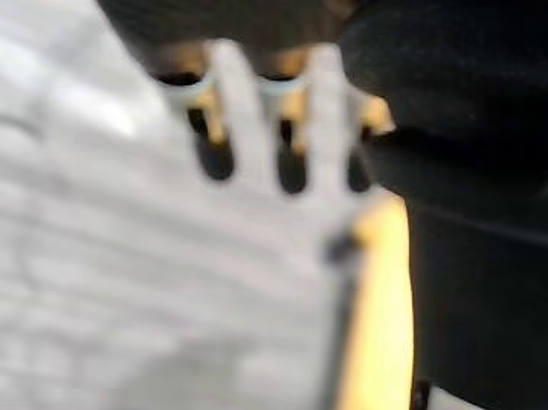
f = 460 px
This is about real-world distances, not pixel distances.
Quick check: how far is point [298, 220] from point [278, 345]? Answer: 19.9 centimeters
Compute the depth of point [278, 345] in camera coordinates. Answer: 62.9 centimeters
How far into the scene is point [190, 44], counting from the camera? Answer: 11.2 centimeters
